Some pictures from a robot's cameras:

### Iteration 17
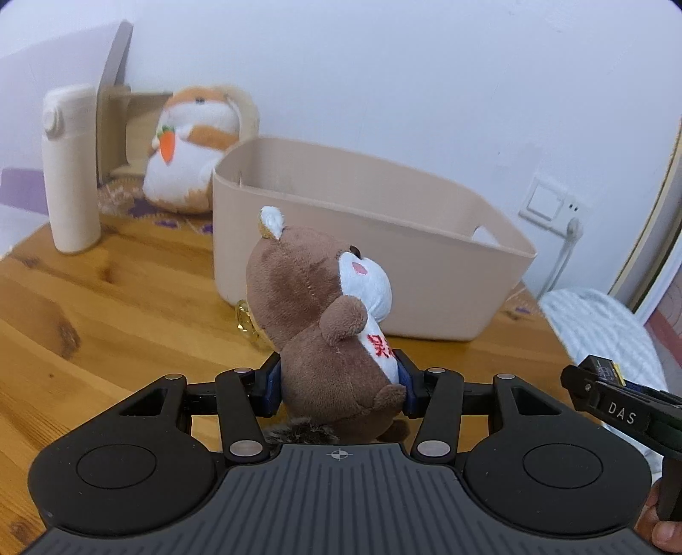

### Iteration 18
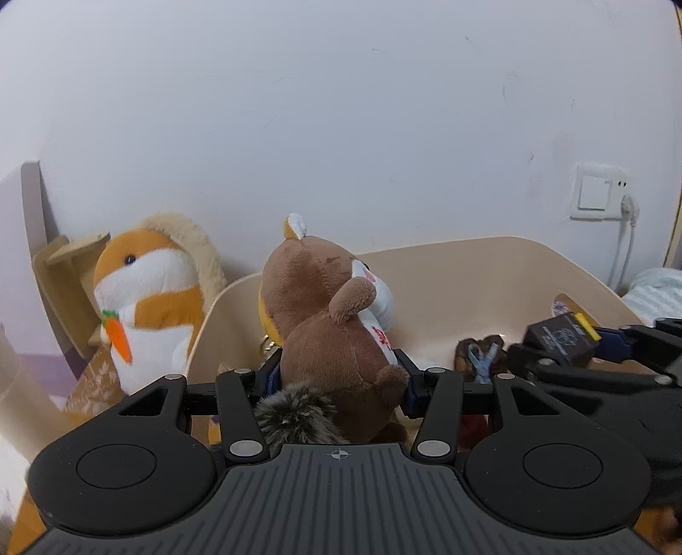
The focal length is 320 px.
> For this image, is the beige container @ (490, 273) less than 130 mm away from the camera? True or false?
False.
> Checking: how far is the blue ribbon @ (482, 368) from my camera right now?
The z-distance from the camera to the blue ribbon @ (482, 368) is 221 mm.
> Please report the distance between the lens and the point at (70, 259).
The camera is separated from the point at (70, 259) by 342 mm.
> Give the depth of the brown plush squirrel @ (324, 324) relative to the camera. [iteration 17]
The brown plush squirrel @ (324, 324) lies at roughly 116 mm from the camera.
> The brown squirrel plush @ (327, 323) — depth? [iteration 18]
In camera coordinates, the brown squirrel plush @ (327, 323) has a depth of 118 mm.
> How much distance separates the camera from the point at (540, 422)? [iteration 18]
The range from the camera to the point at (540, 422) is 62 mm.
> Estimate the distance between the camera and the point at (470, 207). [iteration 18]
The point at (470, 207) sits 379 mm from the camera.
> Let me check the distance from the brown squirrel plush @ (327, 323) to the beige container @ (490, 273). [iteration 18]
The direct distance between the brown squirrel plush @ (327, 323) and the beige container @ (490, 273) works out to 228 mm.
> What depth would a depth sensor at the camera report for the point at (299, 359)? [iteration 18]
Along the camera's viewing axis, the point at (299, 359) is 115 mm out.
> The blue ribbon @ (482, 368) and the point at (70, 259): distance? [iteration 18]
The actual distance between the blue ribbon @ (482, 368) and the point at (70, 259) is close to 526 mm.
